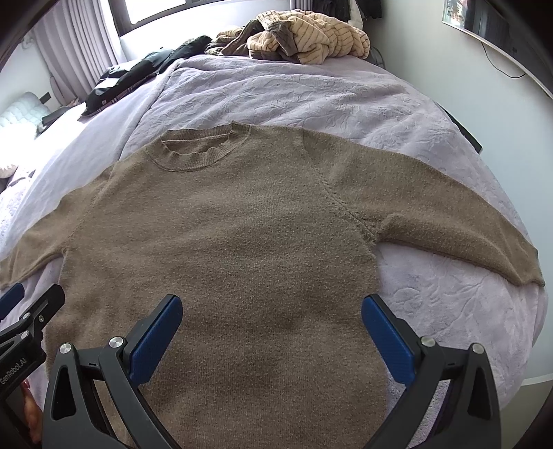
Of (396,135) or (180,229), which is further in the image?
(396,135)

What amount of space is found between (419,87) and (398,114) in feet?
3.979

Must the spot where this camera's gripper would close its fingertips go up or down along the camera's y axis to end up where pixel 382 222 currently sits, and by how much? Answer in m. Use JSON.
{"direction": "up", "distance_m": 0.050}

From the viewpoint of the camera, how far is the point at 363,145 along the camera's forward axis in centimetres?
26.0

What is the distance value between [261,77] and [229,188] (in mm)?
297

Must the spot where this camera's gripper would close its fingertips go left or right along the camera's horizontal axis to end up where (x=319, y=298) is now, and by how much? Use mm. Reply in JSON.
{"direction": "right", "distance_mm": 39}

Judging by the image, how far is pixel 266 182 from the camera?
245 millimetres

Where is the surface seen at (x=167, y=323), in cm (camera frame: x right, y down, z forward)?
(-5.1, 4.3, 8.9)

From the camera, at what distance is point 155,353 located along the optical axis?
0.073 m

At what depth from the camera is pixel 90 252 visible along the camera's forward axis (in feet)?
0.685

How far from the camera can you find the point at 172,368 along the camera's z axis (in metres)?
0.144

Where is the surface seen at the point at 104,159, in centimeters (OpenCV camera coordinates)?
(-34.4, -15.8, 31.9)

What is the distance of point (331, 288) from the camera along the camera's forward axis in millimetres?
177

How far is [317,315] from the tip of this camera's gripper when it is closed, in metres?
0.060

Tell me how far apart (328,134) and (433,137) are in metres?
0.176

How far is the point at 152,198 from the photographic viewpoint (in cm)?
24.8

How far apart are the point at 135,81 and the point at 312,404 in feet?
3.113

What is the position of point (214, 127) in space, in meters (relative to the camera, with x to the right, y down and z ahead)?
(-0.092, -0.174, 0.304)

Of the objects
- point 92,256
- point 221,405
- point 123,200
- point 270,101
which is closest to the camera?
point 221,405

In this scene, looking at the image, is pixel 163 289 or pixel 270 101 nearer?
pixel 163 289

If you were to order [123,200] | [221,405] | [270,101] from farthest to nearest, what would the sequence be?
[270,101]
[123,200]
[221,405]

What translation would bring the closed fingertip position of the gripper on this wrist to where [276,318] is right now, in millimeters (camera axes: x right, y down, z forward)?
(3, 32, 37)

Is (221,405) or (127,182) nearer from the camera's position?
(221,405)

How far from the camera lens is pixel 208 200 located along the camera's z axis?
0.239 meters

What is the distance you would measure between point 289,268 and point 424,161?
0.241 meters

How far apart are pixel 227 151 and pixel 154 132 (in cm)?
18.9

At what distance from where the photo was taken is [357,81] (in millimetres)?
345
